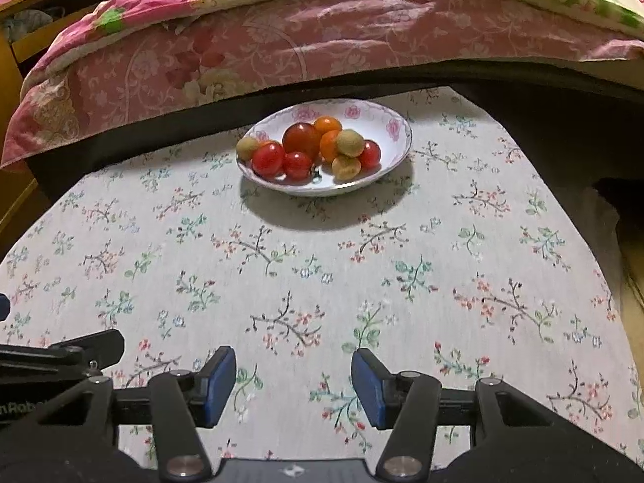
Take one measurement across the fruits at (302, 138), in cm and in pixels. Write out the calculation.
Actual size ≈ 3.8 cm
Edge pixels: (283, 135), (319, 142)
Size in pixels = √((319 - 283)² + (142 - 135)²) = 37 px
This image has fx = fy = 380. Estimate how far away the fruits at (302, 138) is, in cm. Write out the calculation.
Depth = focal length × actual size / size in pixels = 380 × 3.8 / 37 = 39.0 cm
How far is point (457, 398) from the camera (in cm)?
8.5
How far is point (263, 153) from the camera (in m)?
0.347
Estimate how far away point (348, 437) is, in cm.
21.1
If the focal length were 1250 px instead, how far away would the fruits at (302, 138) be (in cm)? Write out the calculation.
Depth = focal length × actual size / size in pixels = 1250 × 3.8 / 37 = 128.4 cm
